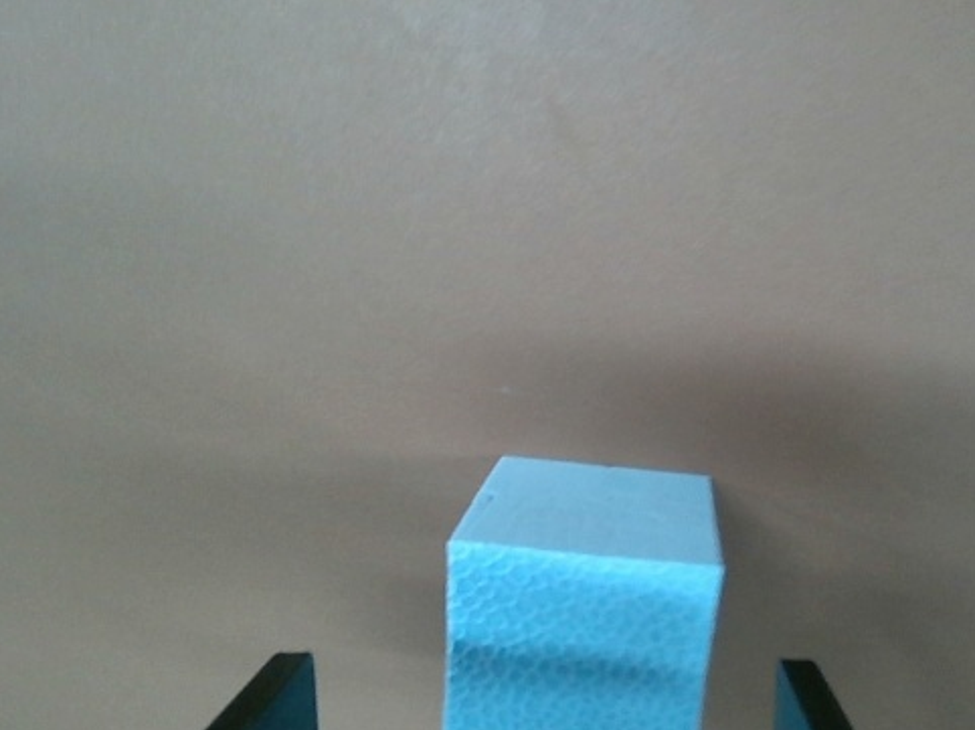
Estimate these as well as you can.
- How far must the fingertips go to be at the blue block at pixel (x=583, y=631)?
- 0.012 meters
